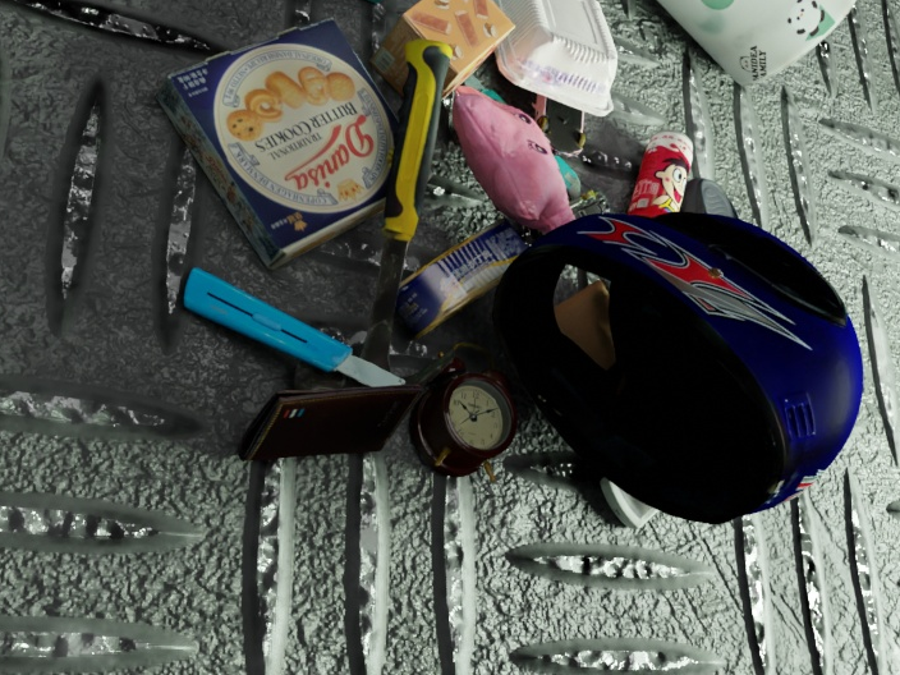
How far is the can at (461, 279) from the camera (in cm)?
106.6
